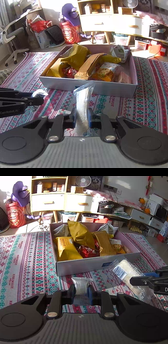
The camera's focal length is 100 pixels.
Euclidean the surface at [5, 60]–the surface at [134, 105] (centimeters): 236.1
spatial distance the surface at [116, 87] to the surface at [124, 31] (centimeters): 97.8
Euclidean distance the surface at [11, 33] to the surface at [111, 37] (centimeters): 151.0
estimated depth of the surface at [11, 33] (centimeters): 105.2
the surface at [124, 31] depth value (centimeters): 88.3
